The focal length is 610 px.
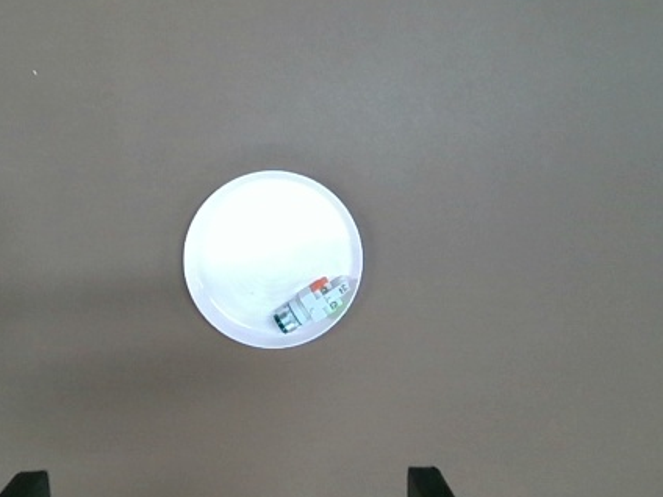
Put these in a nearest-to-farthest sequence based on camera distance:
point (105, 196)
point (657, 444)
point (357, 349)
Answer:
point (105, 196), point (357, 349), point (657, 444)

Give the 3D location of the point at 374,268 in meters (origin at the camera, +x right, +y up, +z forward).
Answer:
(0.044, -0.021, 0.648)

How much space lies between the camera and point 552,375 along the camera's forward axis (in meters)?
0.68

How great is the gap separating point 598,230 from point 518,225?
0.279 ft

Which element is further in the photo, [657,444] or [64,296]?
[657,444]

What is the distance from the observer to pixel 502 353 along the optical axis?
671mm

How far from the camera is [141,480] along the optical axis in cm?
64.9

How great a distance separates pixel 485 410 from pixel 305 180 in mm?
318

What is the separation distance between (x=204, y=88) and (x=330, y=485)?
45.0 centimetres

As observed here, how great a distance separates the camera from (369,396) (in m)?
0.66

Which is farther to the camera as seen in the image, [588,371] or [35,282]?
[588,371]

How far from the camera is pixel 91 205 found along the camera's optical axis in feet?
2.01

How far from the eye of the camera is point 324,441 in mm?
663

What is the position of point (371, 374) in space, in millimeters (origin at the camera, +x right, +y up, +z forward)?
(42, -136, 660)

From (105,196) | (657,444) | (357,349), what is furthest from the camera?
(657,444)

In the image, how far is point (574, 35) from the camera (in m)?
0.64

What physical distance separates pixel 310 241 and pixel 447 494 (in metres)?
0.51

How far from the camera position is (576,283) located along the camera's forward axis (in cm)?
67.0

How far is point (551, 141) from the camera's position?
65.1cm

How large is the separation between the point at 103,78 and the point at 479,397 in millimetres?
522

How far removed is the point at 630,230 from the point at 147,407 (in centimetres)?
54.9

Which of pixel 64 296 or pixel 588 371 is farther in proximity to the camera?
pixel 588 371

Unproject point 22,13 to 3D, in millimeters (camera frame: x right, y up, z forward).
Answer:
(-313, 239, 586)
